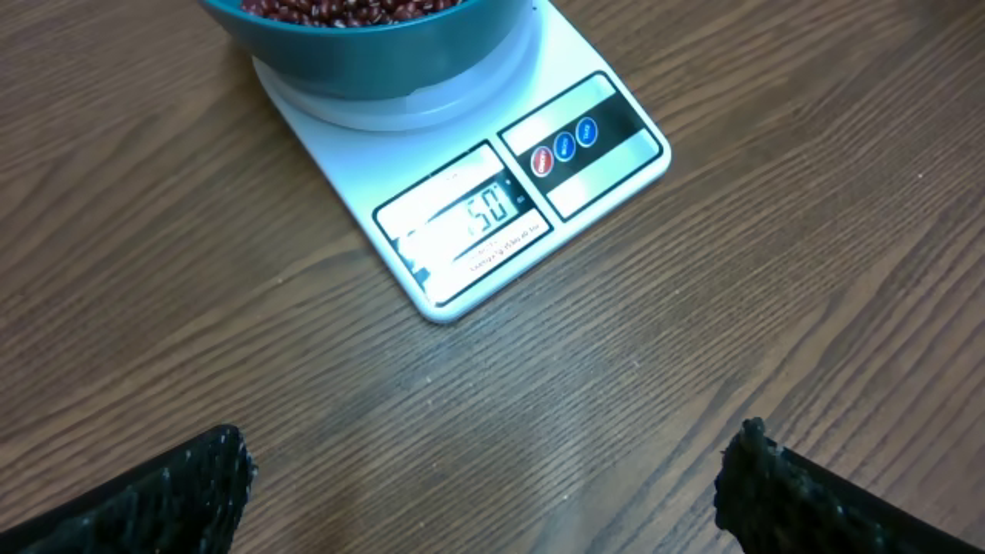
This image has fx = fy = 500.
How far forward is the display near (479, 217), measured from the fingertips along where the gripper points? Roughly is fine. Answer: about 16 cm
